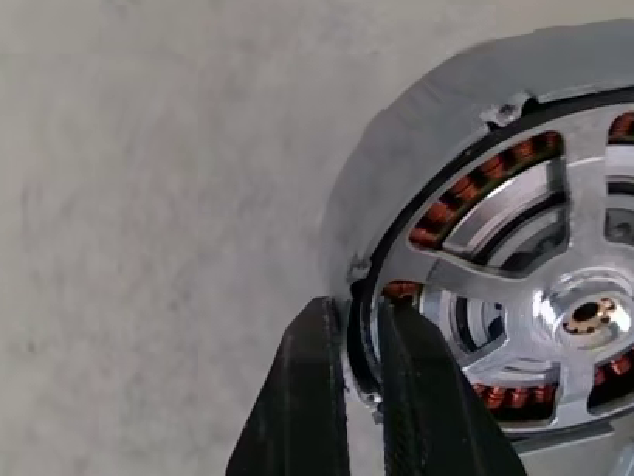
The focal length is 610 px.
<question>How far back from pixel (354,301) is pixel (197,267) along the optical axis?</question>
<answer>0.098 m.</answer>
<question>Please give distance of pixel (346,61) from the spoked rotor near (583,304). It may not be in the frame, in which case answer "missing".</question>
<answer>0.135 m.</answer>
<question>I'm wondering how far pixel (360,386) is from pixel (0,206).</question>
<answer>0.143 m.</answer>
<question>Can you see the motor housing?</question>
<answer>Yep.</answer>
